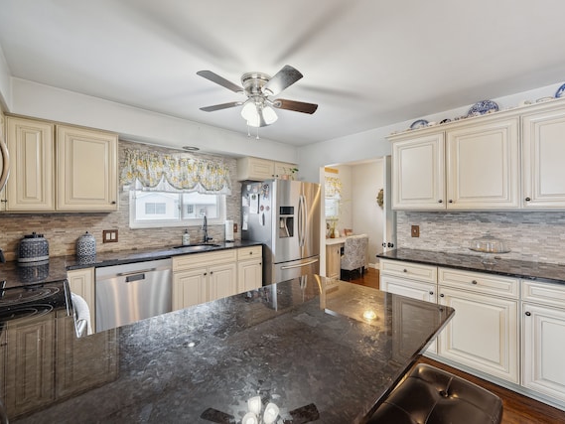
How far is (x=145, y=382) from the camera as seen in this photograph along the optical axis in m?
0.67

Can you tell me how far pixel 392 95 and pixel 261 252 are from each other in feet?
7.66

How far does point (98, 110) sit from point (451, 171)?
132 inches

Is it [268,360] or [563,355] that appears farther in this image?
[563,355]

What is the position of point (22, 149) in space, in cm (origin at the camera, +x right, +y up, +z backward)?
(-210, 51, -224)

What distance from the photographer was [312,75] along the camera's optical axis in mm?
2048

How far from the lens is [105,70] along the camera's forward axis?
6.68 feet

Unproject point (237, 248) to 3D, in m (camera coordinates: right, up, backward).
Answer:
(-0.53, -0.45, -3.25)

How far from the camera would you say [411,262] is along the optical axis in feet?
7.82

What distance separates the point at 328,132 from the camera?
3506mm

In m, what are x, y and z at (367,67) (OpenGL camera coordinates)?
(0.63, 1.05, -1.91)

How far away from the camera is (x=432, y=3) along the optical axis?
1.32 metres

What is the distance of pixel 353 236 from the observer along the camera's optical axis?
5345 mm

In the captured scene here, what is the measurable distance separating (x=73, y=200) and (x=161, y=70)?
142cm

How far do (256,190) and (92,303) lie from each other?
2142mm

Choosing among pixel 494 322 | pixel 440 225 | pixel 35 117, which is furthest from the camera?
pixel 440 225

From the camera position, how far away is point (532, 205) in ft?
6.53

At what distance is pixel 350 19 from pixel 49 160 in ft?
8.53

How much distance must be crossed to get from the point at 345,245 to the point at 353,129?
8.05 ft

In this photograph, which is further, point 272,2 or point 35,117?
point 35,117

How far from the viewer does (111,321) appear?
239 centimetres

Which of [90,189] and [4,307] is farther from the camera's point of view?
[90,189]

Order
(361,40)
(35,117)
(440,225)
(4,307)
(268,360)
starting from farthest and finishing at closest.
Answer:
(440,225), (35,117), (361,40), (4,307), (268,360)
